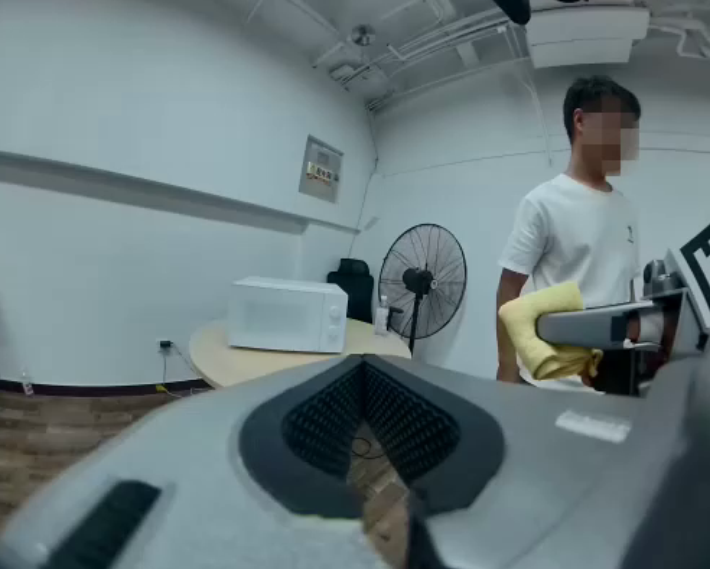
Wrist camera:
(1) How much larger is the depth of the surface at (416,70) than that of the surface at (217,176)? In centimetres, please. Just the number.
Solution: 41.4
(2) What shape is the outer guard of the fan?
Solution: Round
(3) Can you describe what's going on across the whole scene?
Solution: A gripper with dark, textured pads fills the foreground of a white-walled room with exposed pipes on the ceiling. Behind it, a white microwave sits on a light-coloured table near a black chair and a large black fan. On the right, a person in a white T-shirt stands by another gripper-like device that is holding a yellow cloth.
(4) distance the microwave at (289,314) and the surface at (375,148)
In centimetres, please. Just the number.
Solution: 227.1
(5) Which is the closer of the two, the microwave at (289,314) or the surface at (266,168)?
Solution: microwave at (289,314)
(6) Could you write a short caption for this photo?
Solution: A robot gripper's view of a room with a white microwave on a table and a person in a white T-shirt standing nearby.
(7) please estimate depth for the surface at (375,148)
In centimetres, please. Just the number.
Solution: 223.0
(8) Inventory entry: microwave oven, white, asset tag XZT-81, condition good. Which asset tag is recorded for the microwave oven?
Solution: The asset tag recorded for the microwave oven is XZT-81.
